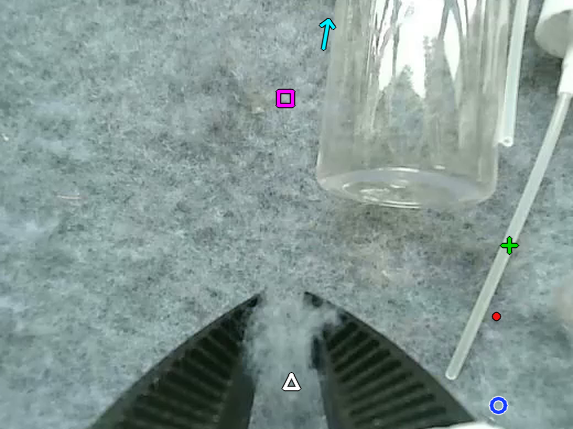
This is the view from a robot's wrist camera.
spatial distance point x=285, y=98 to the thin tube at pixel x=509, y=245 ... 0.074 meters
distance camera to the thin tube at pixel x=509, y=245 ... 0.134 meters
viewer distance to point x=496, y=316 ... 0.132 meters
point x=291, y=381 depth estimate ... 0.132 meters
